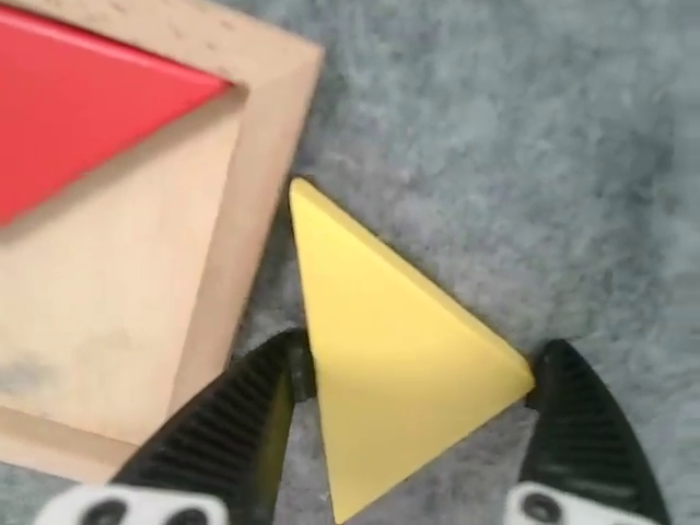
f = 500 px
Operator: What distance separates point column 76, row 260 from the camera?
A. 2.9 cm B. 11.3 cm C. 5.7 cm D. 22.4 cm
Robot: B. 11.3 cm
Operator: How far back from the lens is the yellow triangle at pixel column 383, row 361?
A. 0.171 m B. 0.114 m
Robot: B. 0.114 m
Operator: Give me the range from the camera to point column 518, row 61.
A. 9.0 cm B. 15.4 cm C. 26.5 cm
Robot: A. 9.0 cm
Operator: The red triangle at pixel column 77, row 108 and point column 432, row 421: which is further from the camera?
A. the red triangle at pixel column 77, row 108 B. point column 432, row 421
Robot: B. point column 432, row 421
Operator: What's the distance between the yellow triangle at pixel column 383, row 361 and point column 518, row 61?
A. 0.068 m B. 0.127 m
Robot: A. 0.068 m
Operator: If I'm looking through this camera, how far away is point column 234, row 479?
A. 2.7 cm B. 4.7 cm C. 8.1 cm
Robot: C. 8.1 cm
